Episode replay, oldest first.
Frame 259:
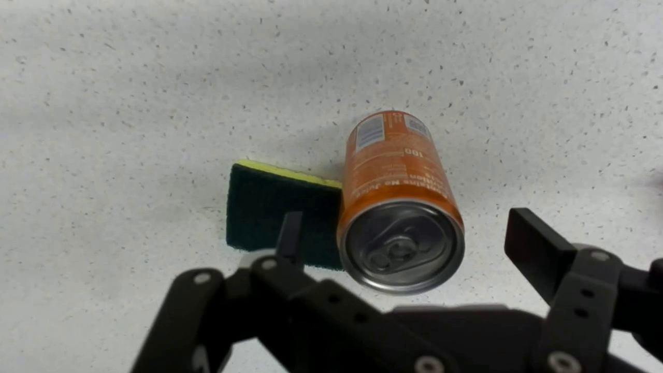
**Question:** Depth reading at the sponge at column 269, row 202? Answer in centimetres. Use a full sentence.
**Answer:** The distance from the camera to the sponge at column 269, row 202 is 26.2 centimetres.

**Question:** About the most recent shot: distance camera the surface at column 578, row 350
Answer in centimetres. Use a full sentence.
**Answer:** The depth of the surface at column 578, row 350 is 7.3 centimetres.

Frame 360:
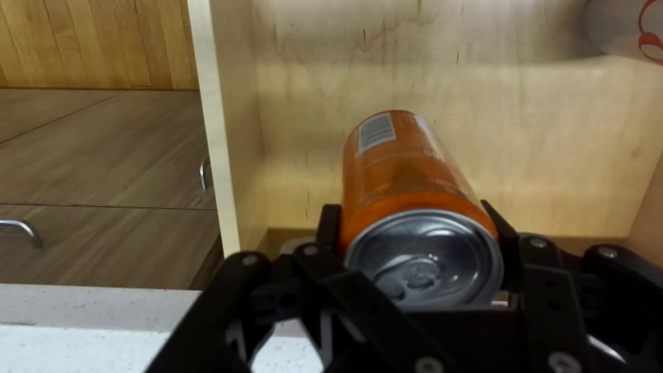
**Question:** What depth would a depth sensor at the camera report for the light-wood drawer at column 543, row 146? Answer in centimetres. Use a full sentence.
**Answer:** In camera coordinates, the light-wood drawer at column 543, row 146 has a depth of 31.9 centimetres.

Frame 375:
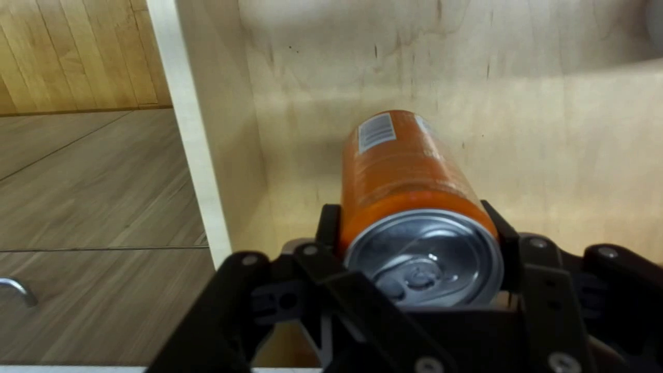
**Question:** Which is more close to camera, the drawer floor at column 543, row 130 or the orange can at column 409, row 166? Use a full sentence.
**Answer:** Weighing the drawer floor at column 543, row 130 against the orange can at column 409, row 166 for camera distance, the nearer is the orange can.

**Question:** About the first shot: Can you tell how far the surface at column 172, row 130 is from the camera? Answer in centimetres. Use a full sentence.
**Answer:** By my estimate, the surface at column 172, row 130 is 25.6 centimetres from the camera.

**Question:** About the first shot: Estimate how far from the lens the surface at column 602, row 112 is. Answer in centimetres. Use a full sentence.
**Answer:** Along the camera's viewing axis, the surface at column 602, row 112 is 23.6 centimetres out.

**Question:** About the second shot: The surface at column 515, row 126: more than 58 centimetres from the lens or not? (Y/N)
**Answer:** N

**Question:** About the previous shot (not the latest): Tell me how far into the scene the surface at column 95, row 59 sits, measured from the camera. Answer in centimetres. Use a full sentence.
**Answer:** The surface at column 95, row 59 is at a depth of 103.4 centimetres.

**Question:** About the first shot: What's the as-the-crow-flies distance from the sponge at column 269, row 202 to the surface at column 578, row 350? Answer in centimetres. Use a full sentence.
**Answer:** In the real scene, the sponge at column 269, row 202 and the surface at column 578, row 350 are separated by 21.1 centimetres, point to point.

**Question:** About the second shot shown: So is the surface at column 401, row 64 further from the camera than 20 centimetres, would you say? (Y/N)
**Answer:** Y

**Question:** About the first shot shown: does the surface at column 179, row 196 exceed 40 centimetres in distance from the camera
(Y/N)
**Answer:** N

